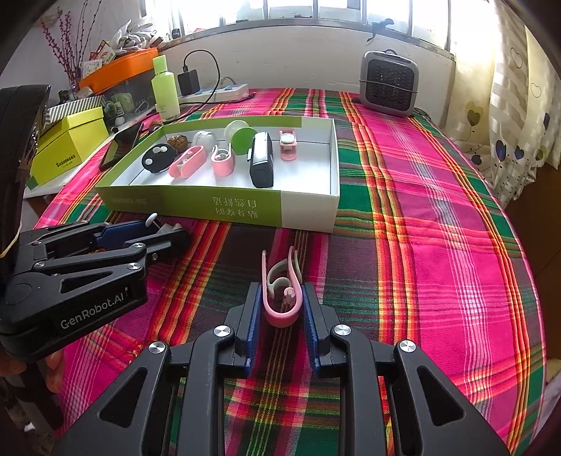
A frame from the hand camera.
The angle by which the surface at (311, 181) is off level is 2°.
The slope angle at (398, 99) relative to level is 88°.
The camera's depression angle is 49°.
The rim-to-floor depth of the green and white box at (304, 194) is 0.036 meters.
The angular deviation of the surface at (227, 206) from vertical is 1°.
